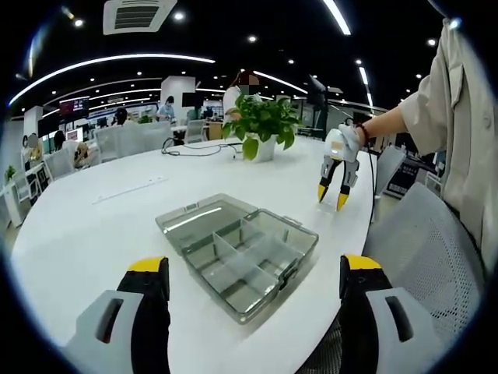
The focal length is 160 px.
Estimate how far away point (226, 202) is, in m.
0.348
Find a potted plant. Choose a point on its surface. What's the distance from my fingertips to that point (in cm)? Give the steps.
Where the fingertips would meet: pixel (257, 263), depth ≈ 11.6 cm
Potted plant: pixel (268, 122), depth ≈ 65.1 cm
Ahead = object depth - fingertip depth = 65.1 - 11.6 = 53.5 cm
Right of the fingertips ≈ 6.3 cm
Down from the fingertips ≈ -32.6 cm
Total distance = √(ahead² + right² + down²) = √(53.5² + 6.3² + (-32.6)²) = 63.0 cm
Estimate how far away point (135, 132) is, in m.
0.852
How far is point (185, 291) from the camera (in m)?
0.170
